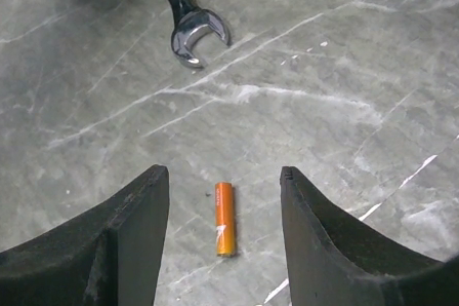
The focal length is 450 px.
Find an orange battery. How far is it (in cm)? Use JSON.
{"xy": [226, 246], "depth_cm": 25.4}
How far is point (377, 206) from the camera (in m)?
0.240
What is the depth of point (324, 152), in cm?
26.4
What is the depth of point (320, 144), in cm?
26.7
